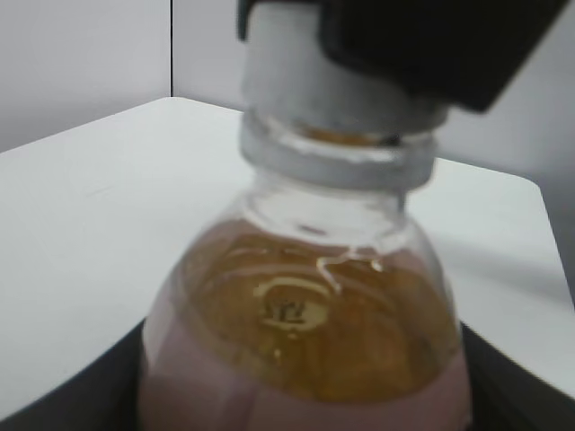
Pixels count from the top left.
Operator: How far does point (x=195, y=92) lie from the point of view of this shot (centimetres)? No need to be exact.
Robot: ~74 centimetres.
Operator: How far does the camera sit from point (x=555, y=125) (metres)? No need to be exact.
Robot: ~0.57 metres.
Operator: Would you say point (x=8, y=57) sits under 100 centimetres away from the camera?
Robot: Yes.
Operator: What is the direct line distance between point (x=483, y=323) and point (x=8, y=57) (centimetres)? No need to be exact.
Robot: ~57 centimetres.
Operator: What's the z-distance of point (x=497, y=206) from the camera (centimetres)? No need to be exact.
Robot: ~52 centimetres.
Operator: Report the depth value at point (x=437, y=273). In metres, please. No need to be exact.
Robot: ~0.38 metres.
